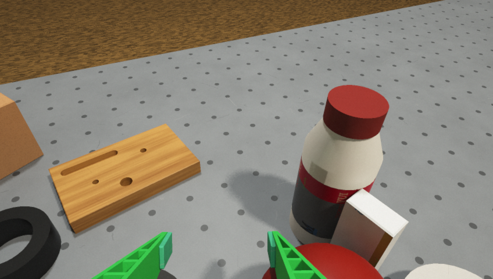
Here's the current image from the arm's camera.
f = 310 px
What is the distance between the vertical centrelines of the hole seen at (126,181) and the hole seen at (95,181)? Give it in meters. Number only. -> 0.022
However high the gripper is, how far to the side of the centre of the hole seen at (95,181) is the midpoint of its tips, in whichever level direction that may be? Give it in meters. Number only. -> 0.123
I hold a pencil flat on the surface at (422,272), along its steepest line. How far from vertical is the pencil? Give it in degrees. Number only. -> 90
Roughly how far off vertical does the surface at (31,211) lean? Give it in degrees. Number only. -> 90
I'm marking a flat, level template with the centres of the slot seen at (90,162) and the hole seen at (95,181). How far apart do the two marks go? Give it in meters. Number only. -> 0.023
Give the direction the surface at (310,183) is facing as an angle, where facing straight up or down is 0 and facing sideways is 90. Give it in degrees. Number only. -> 90
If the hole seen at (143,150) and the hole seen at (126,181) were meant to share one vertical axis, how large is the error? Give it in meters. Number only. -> 0.035
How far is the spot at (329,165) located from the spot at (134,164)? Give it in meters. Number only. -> 0.157
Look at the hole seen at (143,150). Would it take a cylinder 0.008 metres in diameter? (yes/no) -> No.
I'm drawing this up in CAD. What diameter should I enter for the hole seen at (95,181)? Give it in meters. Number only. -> 0.005
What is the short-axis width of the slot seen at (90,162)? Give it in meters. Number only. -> 0.007
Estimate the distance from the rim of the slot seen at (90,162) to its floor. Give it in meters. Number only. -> 0.005
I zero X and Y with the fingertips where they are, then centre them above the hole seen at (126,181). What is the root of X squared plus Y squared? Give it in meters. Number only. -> 0.106
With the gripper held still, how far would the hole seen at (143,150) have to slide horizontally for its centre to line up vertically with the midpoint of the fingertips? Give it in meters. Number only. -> 0.131
